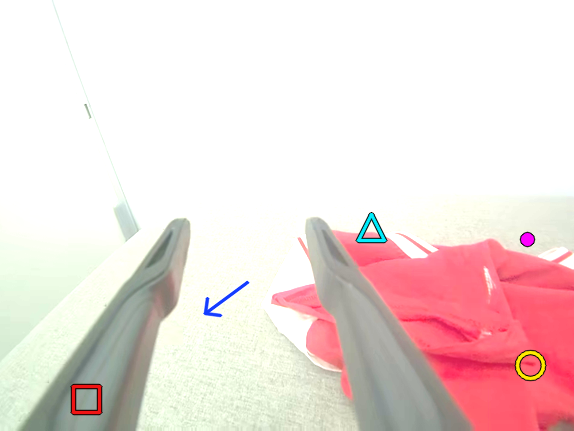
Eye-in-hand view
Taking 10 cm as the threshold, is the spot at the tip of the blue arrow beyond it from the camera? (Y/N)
Y

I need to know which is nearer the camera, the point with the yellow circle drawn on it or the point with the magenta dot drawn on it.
the point with the yellow circle drawn on it

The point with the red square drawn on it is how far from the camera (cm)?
5.0 cm

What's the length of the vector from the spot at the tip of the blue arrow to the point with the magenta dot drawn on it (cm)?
33.9 cm

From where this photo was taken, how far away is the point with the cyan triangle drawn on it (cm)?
36.9 cm

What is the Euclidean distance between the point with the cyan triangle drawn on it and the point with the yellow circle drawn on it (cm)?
21.1 cm

